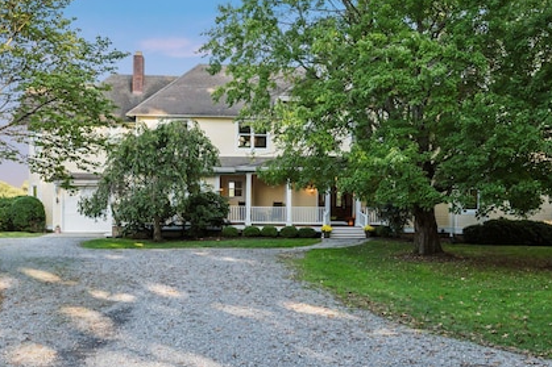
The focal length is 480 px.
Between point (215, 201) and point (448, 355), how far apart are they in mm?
16371

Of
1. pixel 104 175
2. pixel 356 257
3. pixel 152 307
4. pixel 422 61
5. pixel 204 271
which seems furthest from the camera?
pixel 104 175

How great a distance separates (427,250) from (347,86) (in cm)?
607

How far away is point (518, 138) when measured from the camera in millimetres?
10356

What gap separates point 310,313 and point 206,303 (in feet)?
6.84

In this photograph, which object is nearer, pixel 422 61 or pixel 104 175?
pixel 422 61

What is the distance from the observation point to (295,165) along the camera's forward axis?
1539 cm

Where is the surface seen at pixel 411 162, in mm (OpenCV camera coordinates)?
(3266, -509, 11521)

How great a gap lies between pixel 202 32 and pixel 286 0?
3.40 metres

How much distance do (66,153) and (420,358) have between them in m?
10.5

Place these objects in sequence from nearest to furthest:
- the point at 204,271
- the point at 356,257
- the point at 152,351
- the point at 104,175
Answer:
the point at 152,351 < the point at 204,271 < the point at 356,257 < the point at 104,175

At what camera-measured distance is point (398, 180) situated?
1148cm

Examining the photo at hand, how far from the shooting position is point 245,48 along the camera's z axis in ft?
48.3

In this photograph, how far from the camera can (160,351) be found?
638 cm

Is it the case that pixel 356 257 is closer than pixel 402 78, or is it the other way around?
pixel 402 78

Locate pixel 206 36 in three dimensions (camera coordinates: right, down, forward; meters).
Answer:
(-2.24, -4.73, 15.30)

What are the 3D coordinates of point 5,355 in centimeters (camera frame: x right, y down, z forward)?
(-353, 226, 624)

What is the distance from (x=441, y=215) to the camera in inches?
948

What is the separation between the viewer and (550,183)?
1164 centimetres

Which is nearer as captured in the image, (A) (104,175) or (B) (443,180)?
(B) (443,180)

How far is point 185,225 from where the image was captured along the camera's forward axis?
71.1 ft

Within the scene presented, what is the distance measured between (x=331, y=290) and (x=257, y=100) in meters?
6.62

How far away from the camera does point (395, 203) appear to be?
39.5ft
